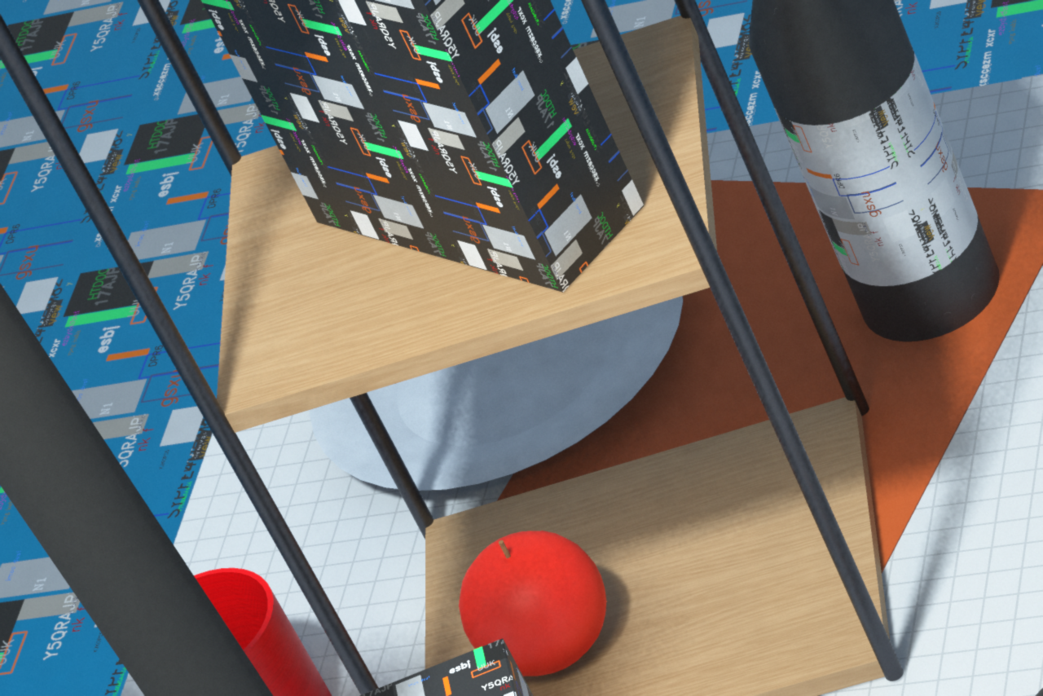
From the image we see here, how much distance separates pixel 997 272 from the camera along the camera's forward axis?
211.5cm

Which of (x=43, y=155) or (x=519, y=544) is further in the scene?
(x=43, y=155)

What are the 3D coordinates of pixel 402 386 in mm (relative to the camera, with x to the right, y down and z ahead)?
(-66, 21, 2229)

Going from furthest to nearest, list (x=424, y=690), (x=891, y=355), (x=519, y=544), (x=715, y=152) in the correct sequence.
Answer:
(x=715, y=152)
(x=891, y=355)
(x=519, y=544)
(x=424, y=690)

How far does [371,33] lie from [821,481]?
0.415 m

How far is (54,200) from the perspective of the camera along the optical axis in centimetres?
380.4

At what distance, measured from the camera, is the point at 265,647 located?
1.992m

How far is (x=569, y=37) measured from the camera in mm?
3690

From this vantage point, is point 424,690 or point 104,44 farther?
point 104,44

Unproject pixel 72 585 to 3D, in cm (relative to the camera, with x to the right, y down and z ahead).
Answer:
(-17.2, 9.1, 154.4)

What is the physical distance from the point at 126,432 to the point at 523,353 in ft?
4.337

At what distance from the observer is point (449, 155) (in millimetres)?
1771

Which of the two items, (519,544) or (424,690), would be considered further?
(519,544)

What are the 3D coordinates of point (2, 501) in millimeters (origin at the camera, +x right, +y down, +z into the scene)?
(-449, 133, 3478)

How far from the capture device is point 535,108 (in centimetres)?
175.4

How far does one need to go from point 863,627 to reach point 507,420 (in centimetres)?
33.2

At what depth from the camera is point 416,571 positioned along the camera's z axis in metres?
2.115

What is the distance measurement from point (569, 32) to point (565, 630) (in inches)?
70.43

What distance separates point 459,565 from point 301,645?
0.337 ft

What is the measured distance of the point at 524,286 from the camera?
1.806m

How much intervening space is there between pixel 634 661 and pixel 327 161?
1.014 ft

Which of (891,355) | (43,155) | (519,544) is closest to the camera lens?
(519,544)

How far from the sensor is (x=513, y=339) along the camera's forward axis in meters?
1.792
